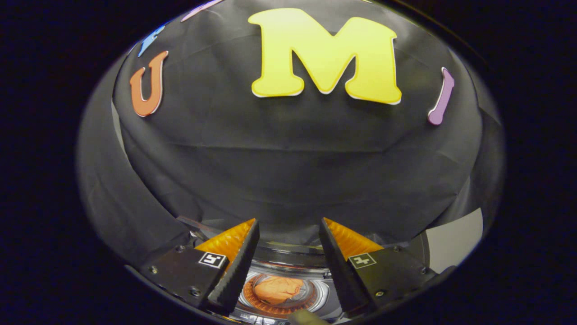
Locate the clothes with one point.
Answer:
(279, 290)

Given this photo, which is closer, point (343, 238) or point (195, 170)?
point (343, 238)

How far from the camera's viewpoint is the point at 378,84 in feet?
0.82

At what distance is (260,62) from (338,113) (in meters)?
0.24

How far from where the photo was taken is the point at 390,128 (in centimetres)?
34.9

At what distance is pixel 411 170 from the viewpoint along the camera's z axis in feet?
1.50

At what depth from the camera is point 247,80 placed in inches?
11.28

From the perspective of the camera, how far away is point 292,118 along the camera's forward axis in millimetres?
357

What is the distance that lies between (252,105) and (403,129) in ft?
1.49

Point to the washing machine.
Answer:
(288, 266)

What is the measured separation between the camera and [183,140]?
42.3 cm

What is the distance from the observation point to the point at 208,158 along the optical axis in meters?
0.48

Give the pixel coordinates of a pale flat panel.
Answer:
(455, 241)

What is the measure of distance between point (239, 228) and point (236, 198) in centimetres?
57.4

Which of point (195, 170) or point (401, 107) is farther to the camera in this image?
point (195, 170)

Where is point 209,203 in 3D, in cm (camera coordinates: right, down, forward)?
(-48.4, 26.5, 72.0)

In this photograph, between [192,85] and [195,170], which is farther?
[195,170]

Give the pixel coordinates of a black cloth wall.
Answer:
(288, 171)

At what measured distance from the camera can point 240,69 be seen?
0.26 metres

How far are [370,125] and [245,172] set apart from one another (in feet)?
1.48

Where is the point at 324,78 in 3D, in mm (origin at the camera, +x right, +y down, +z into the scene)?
(73, -222, 269)
